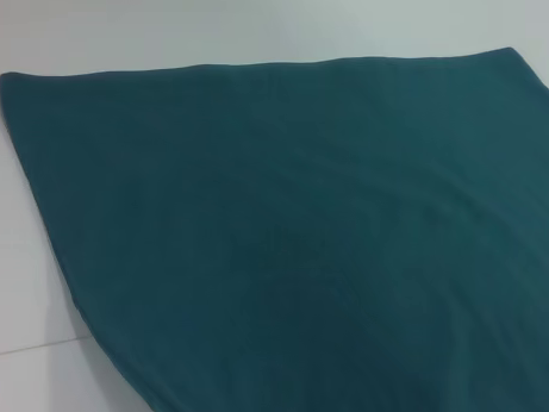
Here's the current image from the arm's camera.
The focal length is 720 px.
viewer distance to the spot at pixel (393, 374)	45.3 centimeters
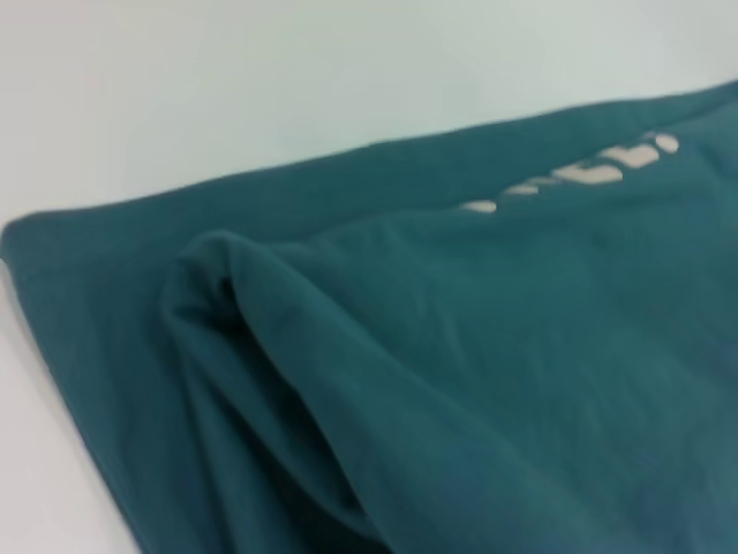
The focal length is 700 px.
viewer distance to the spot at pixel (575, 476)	24.5 centimeters
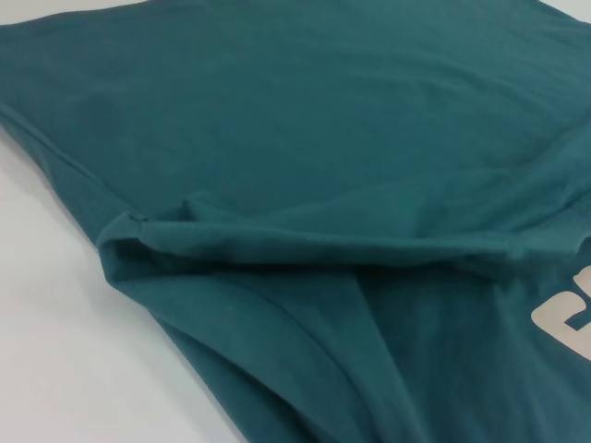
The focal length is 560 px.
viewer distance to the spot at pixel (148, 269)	26.3 centimeters
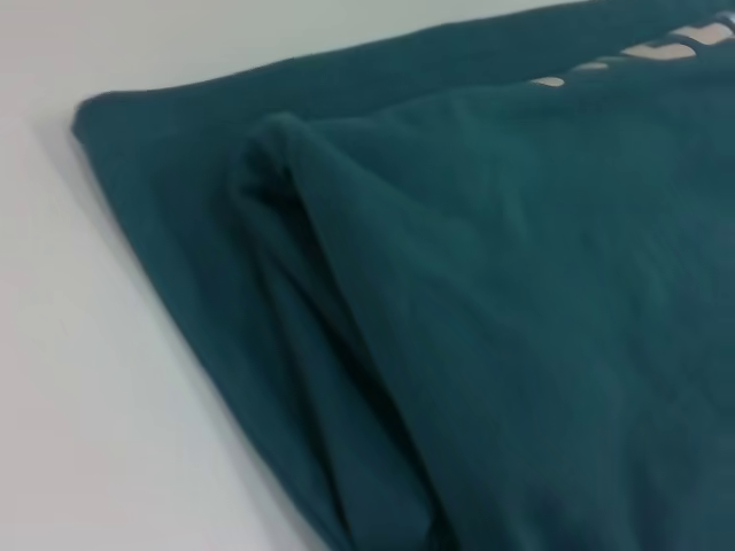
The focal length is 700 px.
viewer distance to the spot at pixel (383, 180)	23.4 centimeters
